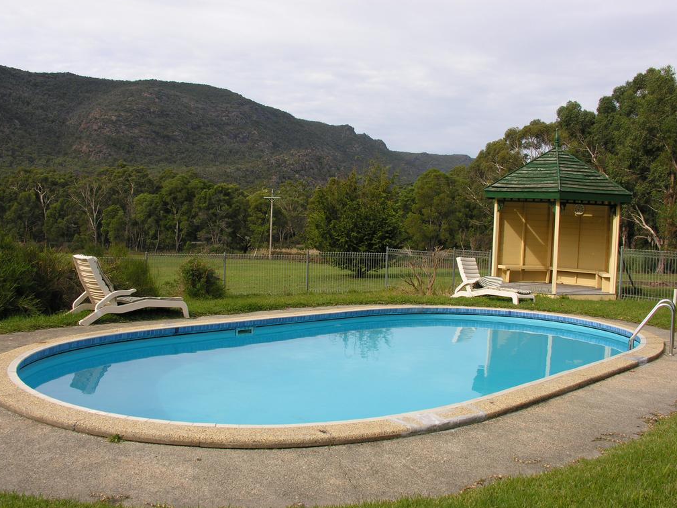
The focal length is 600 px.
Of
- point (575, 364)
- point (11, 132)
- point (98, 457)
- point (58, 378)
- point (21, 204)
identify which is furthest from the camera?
point (11, 132)

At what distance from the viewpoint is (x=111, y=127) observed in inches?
2840

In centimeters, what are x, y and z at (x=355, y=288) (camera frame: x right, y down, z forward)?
(51, 107, 1847)

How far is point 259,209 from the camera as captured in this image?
5197 cm

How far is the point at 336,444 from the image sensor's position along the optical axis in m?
4.92

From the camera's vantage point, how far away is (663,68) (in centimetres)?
3274

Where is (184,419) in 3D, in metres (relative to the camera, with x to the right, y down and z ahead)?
(-1.75, 1.87, 6.83)

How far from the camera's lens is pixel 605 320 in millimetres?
12410

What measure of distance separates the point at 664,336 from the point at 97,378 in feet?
30.4

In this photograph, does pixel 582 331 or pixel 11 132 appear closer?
pixel 582 331

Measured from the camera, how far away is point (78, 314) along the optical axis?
423 inches

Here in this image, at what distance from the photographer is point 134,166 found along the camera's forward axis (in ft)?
218

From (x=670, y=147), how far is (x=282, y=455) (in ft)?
113

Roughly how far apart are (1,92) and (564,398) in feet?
253

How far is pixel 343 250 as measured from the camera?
2536 centimetres

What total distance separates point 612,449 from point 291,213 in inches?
1996

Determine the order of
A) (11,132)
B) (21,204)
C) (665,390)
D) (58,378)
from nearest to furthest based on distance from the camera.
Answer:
(665,390)
(58,378)
(21,204)
(11,132)

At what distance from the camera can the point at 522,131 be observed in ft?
145

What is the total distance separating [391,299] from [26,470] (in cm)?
1105

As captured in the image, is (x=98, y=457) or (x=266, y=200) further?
(x=266, y=200)

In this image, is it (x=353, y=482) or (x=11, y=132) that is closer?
(x=353, y=482)

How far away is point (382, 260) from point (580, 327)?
11825 mm

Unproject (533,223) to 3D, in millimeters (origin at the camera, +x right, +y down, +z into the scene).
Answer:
(6116, -970, 18967)
